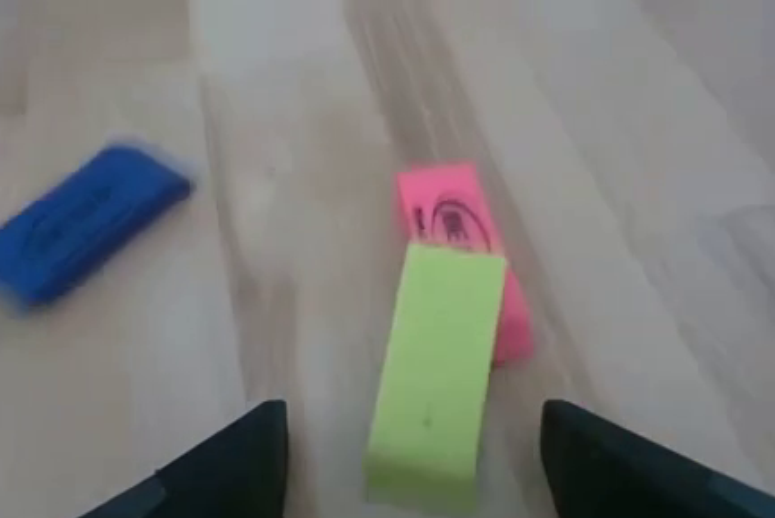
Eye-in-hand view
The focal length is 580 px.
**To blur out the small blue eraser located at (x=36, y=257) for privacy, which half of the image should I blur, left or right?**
left

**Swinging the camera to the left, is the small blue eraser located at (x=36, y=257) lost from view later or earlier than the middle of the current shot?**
later

